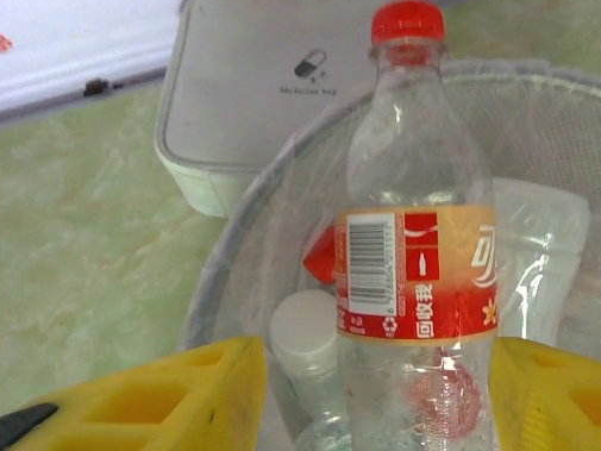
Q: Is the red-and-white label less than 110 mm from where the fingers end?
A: yes
